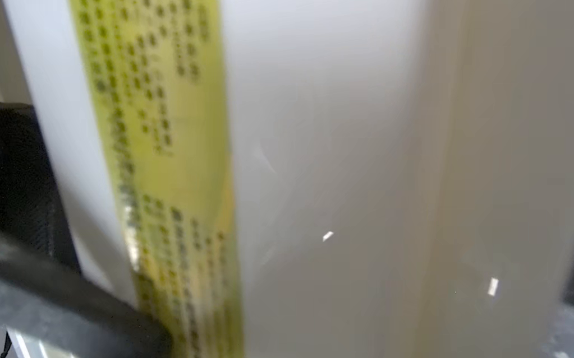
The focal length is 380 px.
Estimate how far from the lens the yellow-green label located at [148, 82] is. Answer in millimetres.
65 mm
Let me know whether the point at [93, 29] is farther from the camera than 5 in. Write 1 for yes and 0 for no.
0
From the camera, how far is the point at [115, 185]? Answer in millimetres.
78 mm
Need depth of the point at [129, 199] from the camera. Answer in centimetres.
7.8 cm
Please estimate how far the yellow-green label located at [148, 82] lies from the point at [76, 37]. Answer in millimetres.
16 mm
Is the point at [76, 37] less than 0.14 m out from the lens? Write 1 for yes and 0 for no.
1
